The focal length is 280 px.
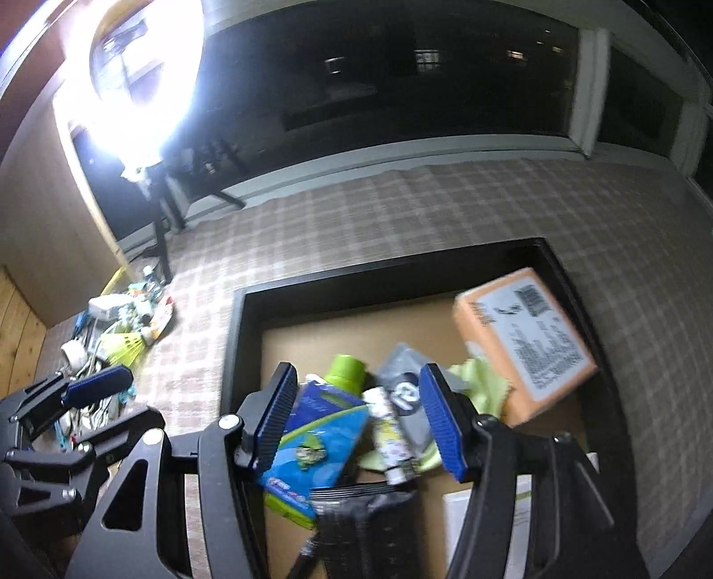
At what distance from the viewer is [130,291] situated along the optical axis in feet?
1.127

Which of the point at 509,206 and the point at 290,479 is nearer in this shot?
the point at 290,479

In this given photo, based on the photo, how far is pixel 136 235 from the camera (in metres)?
0.460

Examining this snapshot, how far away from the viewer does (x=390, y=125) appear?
1.343 feet

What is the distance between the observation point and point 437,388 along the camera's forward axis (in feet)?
0.305

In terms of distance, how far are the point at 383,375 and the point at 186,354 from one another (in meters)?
0.237

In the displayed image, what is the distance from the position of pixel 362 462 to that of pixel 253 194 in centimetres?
44.6

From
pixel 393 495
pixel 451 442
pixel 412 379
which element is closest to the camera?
pixel 451 442

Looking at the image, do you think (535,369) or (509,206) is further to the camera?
(509,206)

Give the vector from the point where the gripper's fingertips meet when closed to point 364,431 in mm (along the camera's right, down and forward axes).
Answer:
(5, 69, 68)

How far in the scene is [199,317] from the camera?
12.23 inches

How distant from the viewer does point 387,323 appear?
0.260 meters

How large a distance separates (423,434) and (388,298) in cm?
13.5

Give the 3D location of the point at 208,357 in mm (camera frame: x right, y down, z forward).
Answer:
(-169, 69, 274)

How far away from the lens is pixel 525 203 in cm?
33.0

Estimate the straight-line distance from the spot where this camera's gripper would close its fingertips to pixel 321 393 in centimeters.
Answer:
8.8

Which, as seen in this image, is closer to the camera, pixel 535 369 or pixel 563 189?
pixel 535 369

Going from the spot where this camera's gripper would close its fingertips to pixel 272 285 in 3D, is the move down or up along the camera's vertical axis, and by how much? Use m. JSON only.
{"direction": "up", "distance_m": 0.047}

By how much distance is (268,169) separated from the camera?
44.2 cm

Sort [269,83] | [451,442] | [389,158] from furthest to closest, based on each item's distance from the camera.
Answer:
1. [389,158]
2. [269,83]
3. [451,442]

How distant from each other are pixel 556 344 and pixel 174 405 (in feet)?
1.245

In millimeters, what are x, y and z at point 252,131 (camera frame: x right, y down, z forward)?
(-179, -280, 379)

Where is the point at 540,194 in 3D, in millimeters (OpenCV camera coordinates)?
(287, -161, 339)

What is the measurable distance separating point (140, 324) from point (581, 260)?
611 millimetres

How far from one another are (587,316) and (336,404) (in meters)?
0.225

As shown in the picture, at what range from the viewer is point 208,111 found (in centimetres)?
32.8

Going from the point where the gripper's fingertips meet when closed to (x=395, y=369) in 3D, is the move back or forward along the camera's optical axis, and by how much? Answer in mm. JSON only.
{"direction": "forward", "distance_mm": 98}
